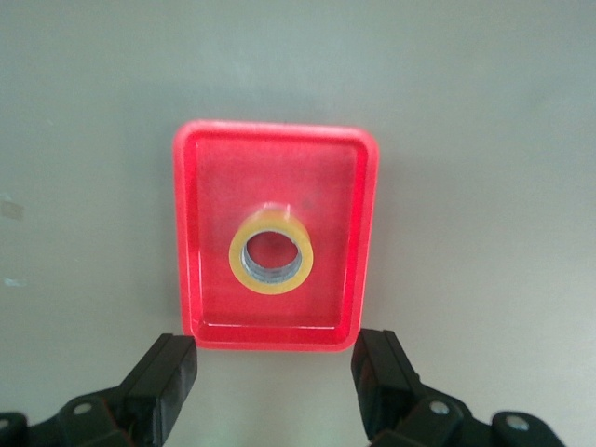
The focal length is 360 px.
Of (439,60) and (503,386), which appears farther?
(503,386)

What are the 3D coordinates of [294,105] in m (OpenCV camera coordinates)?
(-0.007, -0.157, 0.474)

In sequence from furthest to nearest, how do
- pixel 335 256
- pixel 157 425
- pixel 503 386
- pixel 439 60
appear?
pixel 503 386
pixel 335 256
pixel 439 60
pixel 157 425

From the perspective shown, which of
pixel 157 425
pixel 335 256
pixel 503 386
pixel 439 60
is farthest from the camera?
pixel 503 386

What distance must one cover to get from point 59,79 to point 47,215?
0.19m

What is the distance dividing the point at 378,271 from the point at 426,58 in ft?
0.99

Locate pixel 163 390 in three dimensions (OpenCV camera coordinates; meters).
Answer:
(-0.058, 0.071, 0.152)

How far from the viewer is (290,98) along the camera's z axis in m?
0.47

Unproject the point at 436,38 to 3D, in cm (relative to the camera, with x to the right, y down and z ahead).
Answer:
(17.3, -23.7, 45.5)

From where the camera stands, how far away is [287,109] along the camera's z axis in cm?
47.5

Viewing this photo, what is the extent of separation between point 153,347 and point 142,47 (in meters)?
0.40

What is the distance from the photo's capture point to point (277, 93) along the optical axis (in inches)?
18.46

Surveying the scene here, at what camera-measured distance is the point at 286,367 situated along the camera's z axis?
58.9 cm

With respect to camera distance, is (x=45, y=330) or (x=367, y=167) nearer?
(x=367, y=167)

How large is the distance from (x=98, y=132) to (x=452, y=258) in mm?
532

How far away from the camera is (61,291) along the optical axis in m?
0.54

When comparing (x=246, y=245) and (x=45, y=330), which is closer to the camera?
(x=246, y=245)

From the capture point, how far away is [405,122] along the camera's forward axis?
48.4cm

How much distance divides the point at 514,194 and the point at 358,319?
0.29 meters

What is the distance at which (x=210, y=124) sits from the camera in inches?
17.96

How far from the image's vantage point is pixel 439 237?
0.53 meters

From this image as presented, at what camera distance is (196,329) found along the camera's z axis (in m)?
0.54

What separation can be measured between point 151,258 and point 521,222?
0.55 metres
